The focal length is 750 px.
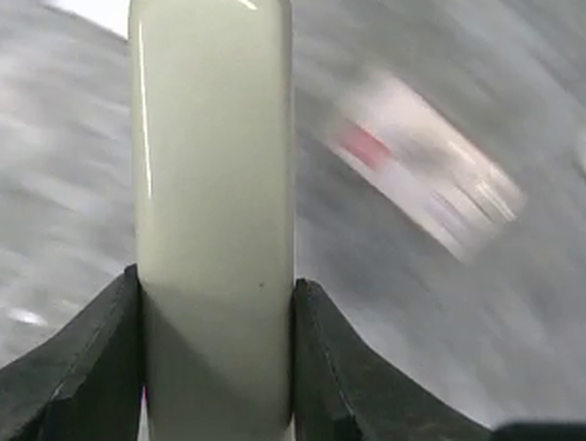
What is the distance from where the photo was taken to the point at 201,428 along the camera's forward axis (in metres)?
0.14

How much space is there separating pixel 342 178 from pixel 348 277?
0.119ft

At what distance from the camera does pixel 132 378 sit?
0.351 ft

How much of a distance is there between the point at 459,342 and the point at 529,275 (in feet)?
0.11

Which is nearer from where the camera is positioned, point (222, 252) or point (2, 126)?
point (222, 252)

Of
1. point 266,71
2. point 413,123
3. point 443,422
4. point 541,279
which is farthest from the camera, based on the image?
point 541,279

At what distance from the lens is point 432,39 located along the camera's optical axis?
250 millimetres

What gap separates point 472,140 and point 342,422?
0.20 meters

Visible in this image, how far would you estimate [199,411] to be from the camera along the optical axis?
0.455 feet

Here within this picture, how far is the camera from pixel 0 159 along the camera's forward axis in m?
0.25

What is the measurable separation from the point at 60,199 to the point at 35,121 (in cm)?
2.8

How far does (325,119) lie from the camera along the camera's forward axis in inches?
10.02

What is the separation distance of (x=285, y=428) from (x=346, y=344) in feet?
0.15

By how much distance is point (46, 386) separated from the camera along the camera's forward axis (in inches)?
3.42

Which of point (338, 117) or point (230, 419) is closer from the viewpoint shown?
point (230, 419)

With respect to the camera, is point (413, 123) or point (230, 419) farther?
point (413, 123)

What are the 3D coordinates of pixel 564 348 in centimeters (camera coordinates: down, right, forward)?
(4.7, 9.9, 28.3)

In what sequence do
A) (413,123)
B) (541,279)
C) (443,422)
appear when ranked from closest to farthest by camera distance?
(443,422), (413,123), (541,279)

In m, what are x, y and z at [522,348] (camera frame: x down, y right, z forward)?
(0.047, 0.083, 0.282)

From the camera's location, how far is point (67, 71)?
24.4cm

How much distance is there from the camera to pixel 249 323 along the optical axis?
13.7 centimetres

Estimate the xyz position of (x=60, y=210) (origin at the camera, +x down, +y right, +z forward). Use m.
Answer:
(-0.003, -0.081, 0.257)
